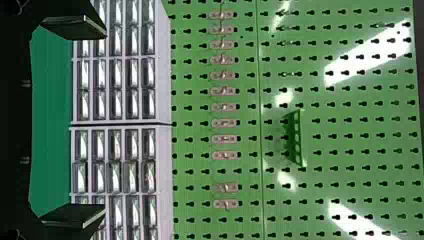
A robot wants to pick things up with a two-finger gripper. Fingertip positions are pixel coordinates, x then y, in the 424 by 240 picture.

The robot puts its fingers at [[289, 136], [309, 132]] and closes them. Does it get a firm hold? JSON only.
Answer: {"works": true}

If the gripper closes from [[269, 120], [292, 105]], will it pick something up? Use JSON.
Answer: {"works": false, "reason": "slips"}

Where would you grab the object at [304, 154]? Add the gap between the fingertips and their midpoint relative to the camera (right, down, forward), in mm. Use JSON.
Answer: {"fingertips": [[287, 134], [311, 137]], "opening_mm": 69, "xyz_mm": [250, 40, 623]}

